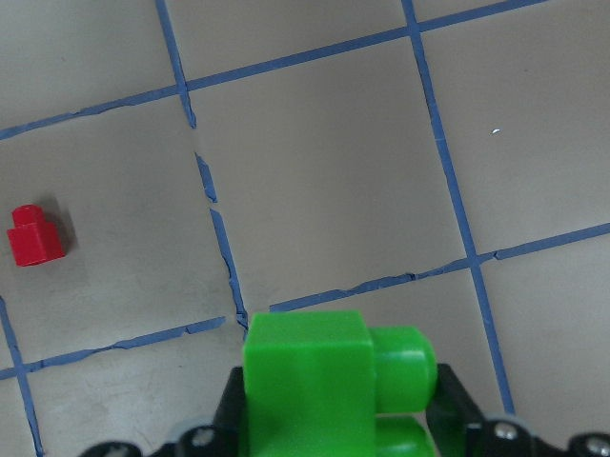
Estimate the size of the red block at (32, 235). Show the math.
True size ≈ 5.9 cm
Edges: (23, 205), (41, 262)
Apparent size = √((41 - 23)² + (262 - 205)²) = 60 px
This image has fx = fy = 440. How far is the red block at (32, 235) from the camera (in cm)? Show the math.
Distance from the camera = focal length · true size / apparent size = 440 · 5.9 / 60 = 43.3 cm
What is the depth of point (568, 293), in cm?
44.3
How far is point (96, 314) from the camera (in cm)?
45.4
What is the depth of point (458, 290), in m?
0.446
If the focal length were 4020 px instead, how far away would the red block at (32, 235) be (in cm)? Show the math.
Distance from the camera = focal length · true size / apparent size = 4020 · 5.9 / 60 = 395.3 cm
